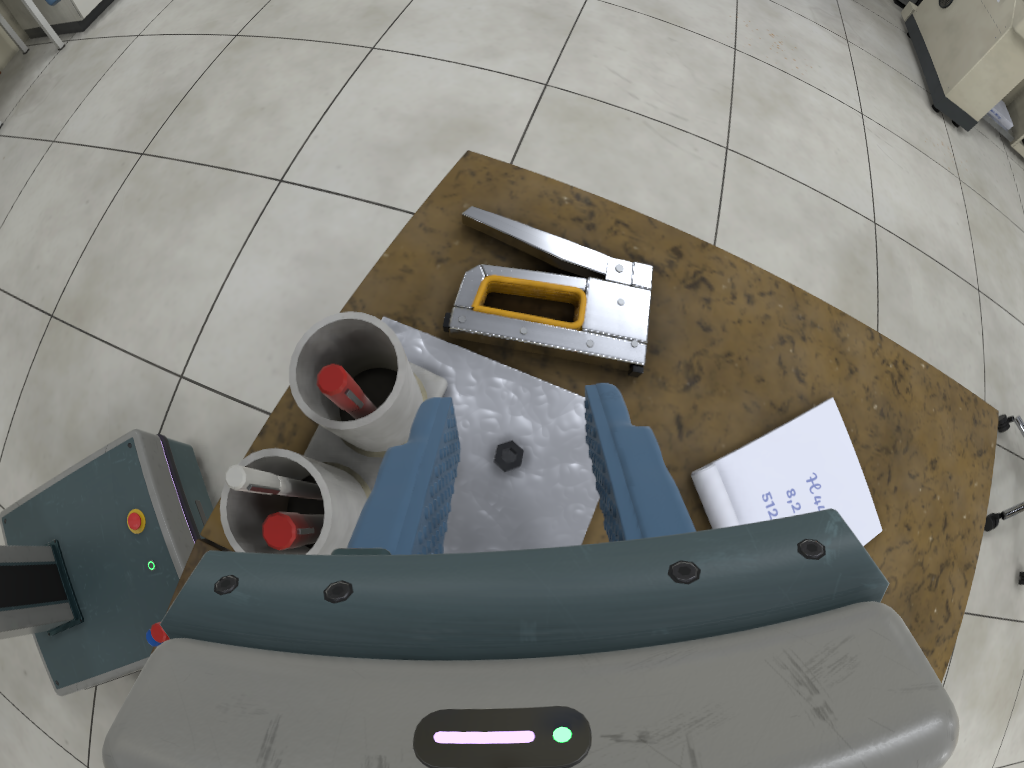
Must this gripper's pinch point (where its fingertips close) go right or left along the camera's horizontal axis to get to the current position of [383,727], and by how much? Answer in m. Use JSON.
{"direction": "left", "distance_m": 0.017}

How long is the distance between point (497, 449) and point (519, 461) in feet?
0.06

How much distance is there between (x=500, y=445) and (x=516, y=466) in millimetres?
19

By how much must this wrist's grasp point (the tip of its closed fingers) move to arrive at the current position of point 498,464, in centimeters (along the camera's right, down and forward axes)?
(-1.2, 4.5, 19.3)

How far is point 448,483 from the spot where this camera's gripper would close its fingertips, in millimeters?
37

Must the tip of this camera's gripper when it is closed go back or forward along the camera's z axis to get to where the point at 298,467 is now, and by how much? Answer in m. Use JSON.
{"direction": "forward", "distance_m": 0.139}

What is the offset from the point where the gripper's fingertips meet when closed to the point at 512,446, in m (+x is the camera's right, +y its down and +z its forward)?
(-0.002, 0.033, 0.195)

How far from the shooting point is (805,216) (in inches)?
53.82

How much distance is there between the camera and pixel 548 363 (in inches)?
15.54

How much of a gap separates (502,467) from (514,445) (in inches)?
0.70

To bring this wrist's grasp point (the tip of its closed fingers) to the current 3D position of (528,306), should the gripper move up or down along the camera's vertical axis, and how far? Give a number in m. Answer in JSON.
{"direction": "up", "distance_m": 0.072}

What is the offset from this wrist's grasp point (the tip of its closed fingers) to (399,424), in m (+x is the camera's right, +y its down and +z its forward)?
(-0.070, 0.013, 0.137)

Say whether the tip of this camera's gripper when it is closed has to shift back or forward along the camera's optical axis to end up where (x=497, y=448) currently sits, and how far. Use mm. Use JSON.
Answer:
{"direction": "forward", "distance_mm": 194}

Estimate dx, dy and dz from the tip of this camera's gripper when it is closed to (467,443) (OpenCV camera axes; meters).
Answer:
(-0.035, 0.032, 0.207)

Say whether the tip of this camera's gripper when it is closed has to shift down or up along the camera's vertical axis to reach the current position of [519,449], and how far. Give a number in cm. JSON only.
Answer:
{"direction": "down", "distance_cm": 3.5}

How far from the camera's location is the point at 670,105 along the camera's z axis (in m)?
1.43

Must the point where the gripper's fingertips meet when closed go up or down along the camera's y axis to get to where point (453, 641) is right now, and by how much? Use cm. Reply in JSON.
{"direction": "down", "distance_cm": 2.2}

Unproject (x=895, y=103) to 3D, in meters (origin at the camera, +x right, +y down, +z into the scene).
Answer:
(1.730, -1.265, 1.619)

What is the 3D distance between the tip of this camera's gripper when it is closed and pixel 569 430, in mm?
220

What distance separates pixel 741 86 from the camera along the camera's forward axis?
1.50 metres
